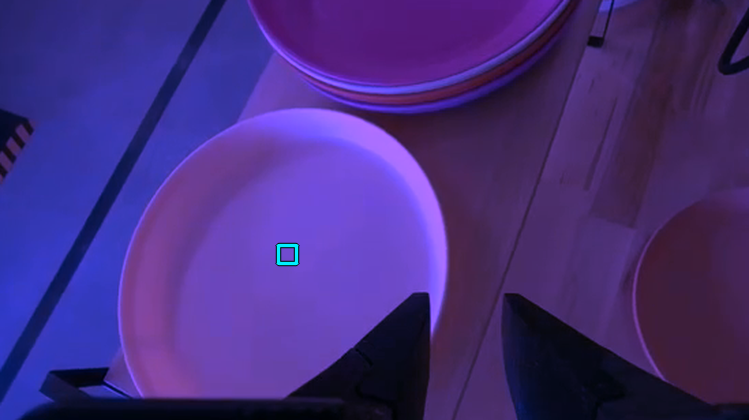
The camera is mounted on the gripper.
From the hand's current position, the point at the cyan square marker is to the left.
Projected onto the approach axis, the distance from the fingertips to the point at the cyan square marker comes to 14 centimeters.
